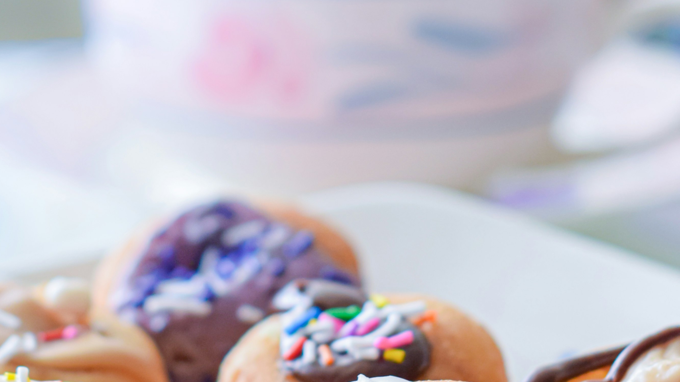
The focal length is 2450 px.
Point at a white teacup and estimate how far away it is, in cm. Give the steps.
Pixel: (344, 24)
Edge pixels: (89, 32), (603, 15)
Size in pixels = √((603 − 89)² + (32 − 15)²) = 514 px
Real size ≈ 10.4 cm
Depth = focal length × real size ÷ size in pixels = 2450 × 10.4 ÷ 514 = 49.6 cm
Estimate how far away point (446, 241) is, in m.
0.45
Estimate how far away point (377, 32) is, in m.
0.48
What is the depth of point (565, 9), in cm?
49.0
